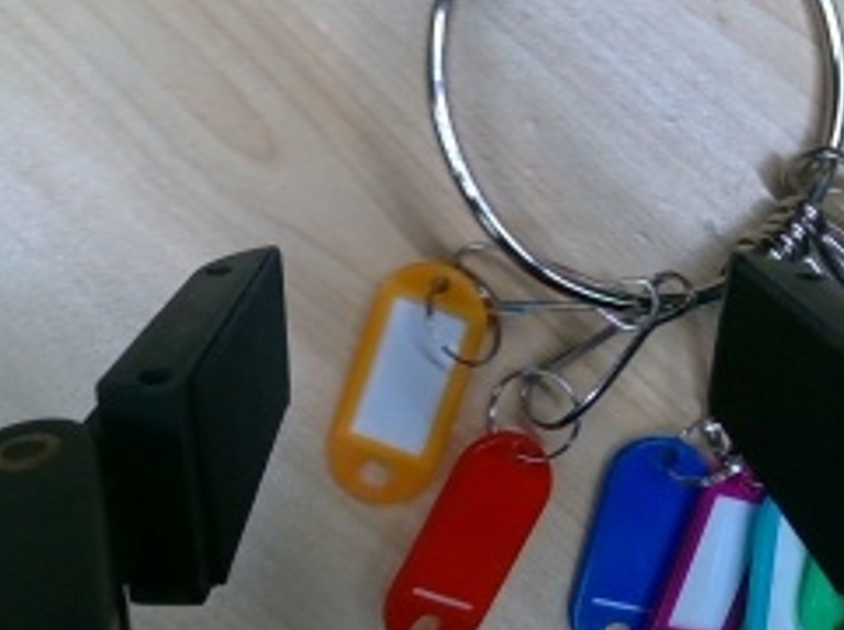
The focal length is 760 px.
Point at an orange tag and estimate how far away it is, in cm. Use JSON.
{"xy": [400, 379], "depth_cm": 14.4}
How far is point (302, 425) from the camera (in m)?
0.147
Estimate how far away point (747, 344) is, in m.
0.093
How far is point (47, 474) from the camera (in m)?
0.063
